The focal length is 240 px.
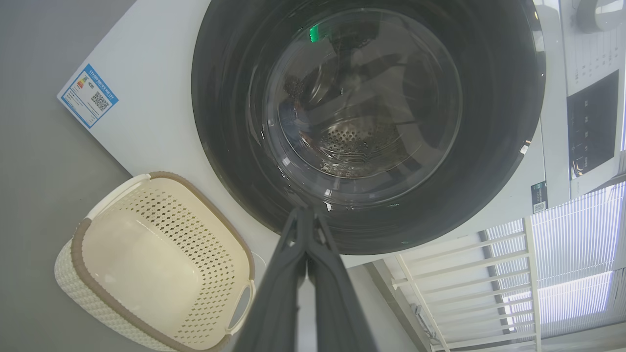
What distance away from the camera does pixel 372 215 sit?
0.437m

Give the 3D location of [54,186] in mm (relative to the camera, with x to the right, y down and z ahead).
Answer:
(-431, -4, 376)

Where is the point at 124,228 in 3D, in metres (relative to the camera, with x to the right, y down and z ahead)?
(-0.371, 0.078, 0.458)

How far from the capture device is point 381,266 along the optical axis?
1.636 m

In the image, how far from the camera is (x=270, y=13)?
287mm

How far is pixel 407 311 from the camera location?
171.8 centimetres

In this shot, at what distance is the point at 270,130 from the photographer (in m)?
0.399

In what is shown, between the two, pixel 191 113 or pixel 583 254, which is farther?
pixel 583 254

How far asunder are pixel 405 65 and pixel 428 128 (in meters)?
0.101

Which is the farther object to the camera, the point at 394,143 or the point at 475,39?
the point at 394,143

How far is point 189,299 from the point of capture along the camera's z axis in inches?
20.04

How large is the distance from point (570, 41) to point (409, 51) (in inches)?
8.04

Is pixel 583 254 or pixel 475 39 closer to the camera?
pixel 475 39

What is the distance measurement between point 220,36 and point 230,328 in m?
0.490

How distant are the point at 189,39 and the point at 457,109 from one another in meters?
0.391

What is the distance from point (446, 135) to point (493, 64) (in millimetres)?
108

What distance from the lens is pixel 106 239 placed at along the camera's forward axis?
42.4cm

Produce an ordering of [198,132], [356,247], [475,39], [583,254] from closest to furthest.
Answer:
[475,39] < [198,132] < [356,247] < [583,254]

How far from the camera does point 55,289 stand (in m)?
0.331

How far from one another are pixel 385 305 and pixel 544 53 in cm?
169.9

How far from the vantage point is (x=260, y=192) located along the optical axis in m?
0.422

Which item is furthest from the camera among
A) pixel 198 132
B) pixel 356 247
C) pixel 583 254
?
pixel 583 254

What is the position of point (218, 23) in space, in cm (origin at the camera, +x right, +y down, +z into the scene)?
(-11.9, -20.5, 28.9)
